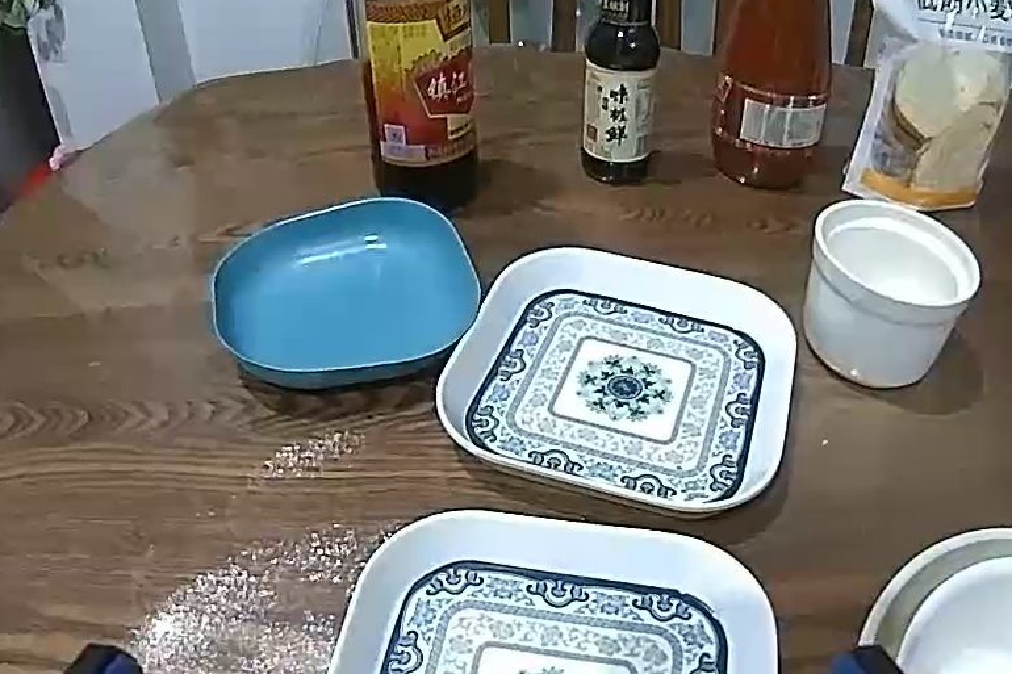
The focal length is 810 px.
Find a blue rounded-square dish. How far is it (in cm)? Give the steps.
Position in the image: (363, 289)
Edges: (215, 329), (471, 265)
Span in pixels = sqrt((471 - 215)**2 + (329 - 265)**2) = 264 px
Real span ~ 13.3 cm
Depth = focal length * real span / span in pixels = 810 * 13.3 / 264 = 40.8 cm
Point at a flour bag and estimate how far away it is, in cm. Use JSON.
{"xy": [954, 5], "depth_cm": 39.0}
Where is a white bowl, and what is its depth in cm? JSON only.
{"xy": [897, 326], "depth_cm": 32.8}
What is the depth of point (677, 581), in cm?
29.1
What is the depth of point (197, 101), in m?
0.622
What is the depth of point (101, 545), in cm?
31.5
